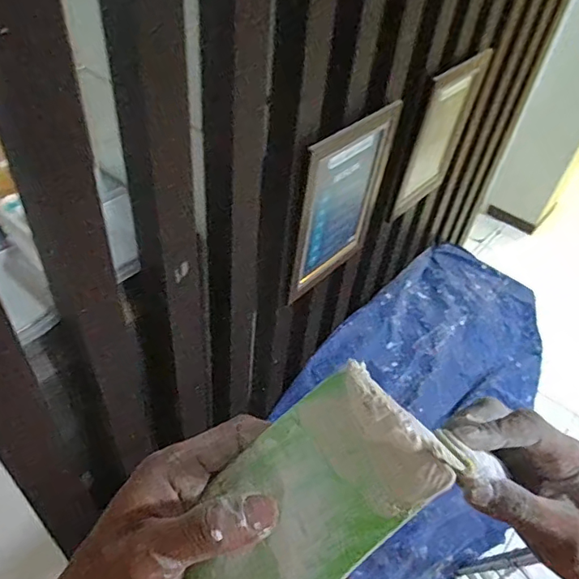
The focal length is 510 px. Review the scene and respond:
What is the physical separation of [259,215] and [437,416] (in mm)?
1248

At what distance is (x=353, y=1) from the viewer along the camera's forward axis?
1.141 meters

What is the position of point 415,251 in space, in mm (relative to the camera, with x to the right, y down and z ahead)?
(626, -183, 2529)

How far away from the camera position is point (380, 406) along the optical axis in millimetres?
222

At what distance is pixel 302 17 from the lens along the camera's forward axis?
3.542ft

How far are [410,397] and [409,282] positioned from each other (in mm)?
599

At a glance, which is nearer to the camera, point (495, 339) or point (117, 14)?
point (117, 14)

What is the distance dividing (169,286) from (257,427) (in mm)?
966

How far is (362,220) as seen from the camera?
1759 millimetres

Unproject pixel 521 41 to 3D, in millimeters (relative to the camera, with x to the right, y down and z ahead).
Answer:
(941, -998, 2118)

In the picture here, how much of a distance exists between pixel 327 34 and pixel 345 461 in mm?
1087

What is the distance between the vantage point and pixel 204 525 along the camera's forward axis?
0.219 meters

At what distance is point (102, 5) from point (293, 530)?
874 millimetres

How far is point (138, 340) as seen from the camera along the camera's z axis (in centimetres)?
122.1

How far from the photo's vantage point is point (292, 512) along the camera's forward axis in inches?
9.02

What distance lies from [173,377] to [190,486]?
1.085 m

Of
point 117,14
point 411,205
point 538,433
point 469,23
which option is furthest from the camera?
point 411,205

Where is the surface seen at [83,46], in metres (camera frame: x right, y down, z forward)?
(-0.343, -0.403, 0.867)

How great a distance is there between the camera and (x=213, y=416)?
5.030 ft

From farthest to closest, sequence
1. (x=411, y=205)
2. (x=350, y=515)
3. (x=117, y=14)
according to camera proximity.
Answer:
(x=411, y=205)
(x=117, y=14)
(x=350, y=515)

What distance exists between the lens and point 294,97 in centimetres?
118.8

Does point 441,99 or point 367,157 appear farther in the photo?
point 441,99

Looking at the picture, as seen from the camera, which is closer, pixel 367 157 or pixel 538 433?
pixel 538 433
